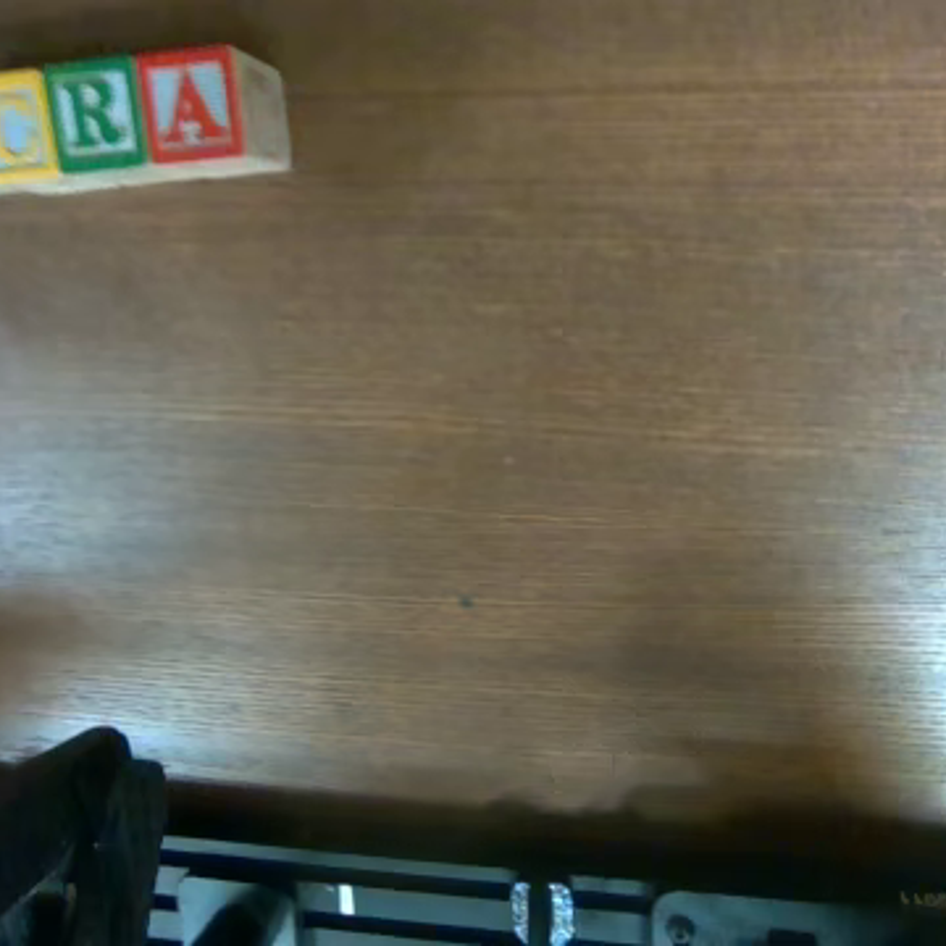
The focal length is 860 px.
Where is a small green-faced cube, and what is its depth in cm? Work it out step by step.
Location: (93, 88)
Edge pixels: (91, 61), (103, 184)
Size in the image = √((103 - 91)² + (184 - 61)²) = 124 px
Physical size ≈ 3.4 cm
Depth = focal length × physical size / size in the image = 860 × 3.4 / 124 = 23.6 cm
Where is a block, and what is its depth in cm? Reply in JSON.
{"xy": [11, 156], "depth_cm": 25.9}
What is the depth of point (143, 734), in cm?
33.0
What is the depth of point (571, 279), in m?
0.27
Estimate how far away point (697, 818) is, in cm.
30.1
